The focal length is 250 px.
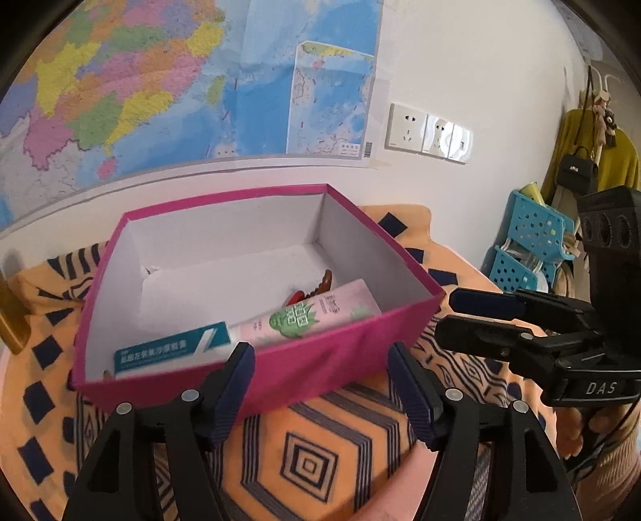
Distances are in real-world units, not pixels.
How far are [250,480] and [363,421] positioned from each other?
115 mm

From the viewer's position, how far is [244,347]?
10.5 centimetres

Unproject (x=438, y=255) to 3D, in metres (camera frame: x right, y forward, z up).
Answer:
(0.231, 0.447, 0.054)

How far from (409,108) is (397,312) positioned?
1.249 feet

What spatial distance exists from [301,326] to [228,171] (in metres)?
0.25

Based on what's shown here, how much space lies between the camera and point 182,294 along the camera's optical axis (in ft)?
0.93

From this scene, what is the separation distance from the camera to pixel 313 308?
0.713ft

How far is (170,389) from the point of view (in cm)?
11.8

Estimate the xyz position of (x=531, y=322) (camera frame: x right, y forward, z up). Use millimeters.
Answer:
(155, 131, -30)

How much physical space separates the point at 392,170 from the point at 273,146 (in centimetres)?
22.4

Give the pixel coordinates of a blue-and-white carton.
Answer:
[172,348]

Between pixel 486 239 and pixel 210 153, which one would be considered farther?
pixel 486 239

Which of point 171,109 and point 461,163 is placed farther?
point 461,163

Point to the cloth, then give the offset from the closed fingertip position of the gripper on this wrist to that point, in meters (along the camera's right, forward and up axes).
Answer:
[320,460], offset (-0.001, 0.037, -0.114)

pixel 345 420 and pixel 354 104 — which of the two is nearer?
pixel 345 420

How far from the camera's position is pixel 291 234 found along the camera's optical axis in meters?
0.37

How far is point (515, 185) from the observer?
58.9 centimetres

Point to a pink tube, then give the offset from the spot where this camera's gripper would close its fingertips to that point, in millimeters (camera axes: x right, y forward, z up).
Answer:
[309,316], offset (-10, 82, 5)

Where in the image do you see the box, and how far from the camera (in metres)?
[320, 360], 0.164 metres

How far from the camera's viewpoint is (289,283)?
32.8 centimetres

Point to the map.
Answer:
[159, 79]

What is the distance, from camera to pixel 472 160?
1.514 ft
